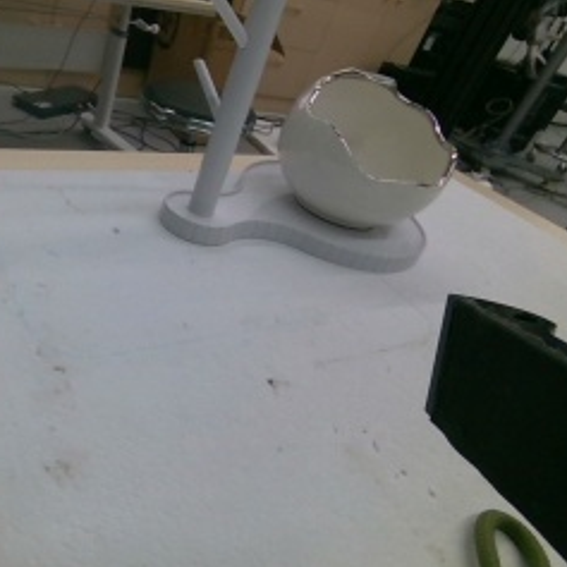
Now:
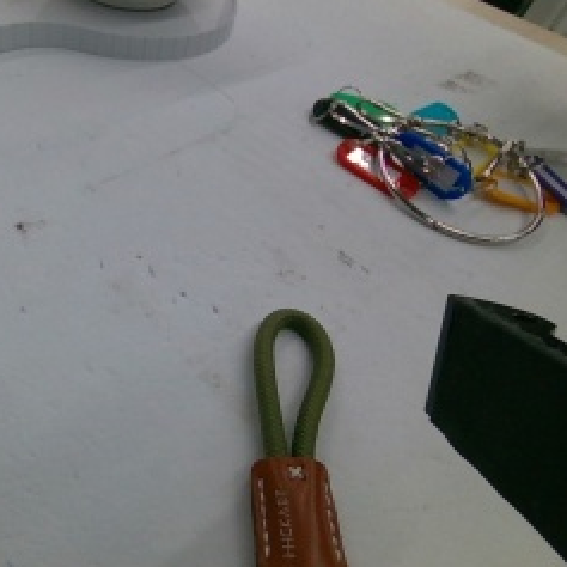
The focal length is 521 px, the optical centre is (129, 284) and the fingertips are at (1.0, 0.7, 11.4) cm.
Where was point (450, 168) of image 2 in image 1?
out of view
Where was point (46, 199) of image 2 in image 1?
[288, 365]
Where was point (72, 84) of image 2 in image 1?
[297, 276]
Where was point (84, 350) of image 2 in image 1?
[330, 497]
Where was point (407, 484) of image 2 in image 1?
out of view
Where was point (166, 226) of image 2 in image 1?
[383, 410]
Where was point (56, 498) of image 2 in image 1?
out of view
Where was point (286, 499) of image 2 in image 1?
out of view
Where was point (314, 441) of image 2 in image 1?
out of view
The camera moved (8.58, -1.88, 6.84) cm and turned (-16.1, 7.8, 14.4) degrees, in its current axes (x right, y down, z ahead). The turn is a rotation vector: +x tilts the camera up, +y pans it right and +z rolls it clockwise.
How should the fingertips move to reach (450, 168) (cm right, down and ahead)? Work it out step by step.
Match in image 1: out of view, so can't triangulate
Depth by eye ~ 26.7 cm
Right of the camera ~ 16.6 cm
Down from the camera ~ -6.0 cm
Offset = (right, down, depth) - fingertips = (16.6, -6.0, 26.7) - (1.0, 0.7, 11.4) = (15.6, -6.7, 15.3) cm
Between the fingers? no
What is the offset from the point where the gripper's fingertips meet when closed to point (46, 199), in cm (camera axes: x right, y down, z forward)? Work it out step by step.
Match in image 1: (288, 365)
Lens distortion: small
Corrected for the turn = (288, 365) rotated by (16.1, -7.8, -14.4) degrees = (210, 186)
Shift in x = 210 - 46 = 164 px
Pixels from centre = 210 - 129 = 81 px
Depth = (focal length * move right - pixels from centre * move ahead) / shift = (521 * 8.58 - 81 * 6.84) / 164 = (4470.18 - 554.04) / 164 = 3916.14 / 164 = 23.9 cm
Right of the camera = (x - centre x) * depth / focal length = (46 - 129) * 23.9 / 521 = -3.8 cm
Down from the camera = (y - centre y) * depth / focal length = (199 - 284) * 23.9 / 521 = -3.9 cm
Offset = (right, down, depth) - fingertips = (-3.8, -3.9, 23.9) - (1.0, 0.7, 11.4) = (-4.8, -4.6, 12.5) cm
Between the fingers? no
